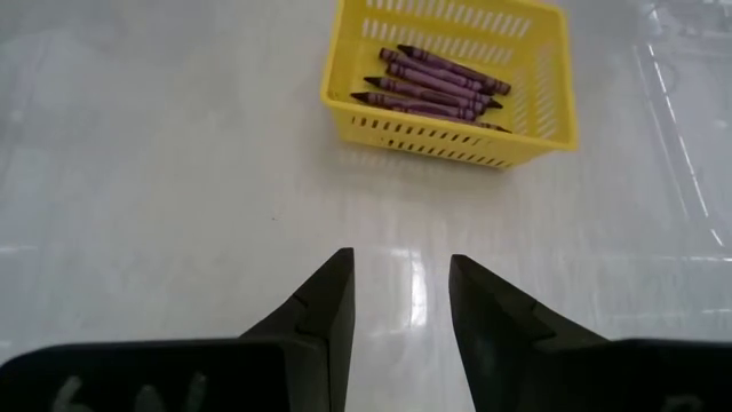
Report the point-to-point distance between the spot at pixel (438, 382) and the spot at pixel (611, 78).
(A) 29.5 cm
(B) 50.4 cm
A
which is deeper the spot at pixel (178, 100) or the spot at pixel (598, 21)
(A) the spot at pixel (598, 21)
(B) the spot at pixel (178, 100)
A
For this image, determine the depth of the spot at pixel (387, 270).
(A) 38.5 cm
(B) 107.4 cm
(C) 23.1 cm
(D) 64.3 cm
C
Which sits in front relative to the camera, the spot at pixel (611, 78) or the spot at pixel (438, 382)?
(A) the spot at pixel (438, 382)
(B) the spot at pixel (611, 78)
A
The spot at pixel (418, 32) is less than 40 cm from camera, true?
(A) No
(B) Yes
B
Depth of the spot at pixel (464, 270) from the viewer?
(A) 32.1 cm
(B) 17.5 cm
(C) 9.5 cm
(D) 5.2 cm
C
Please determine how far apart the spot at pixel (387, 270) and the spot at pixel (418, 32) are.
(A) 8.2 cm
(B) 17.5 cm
B
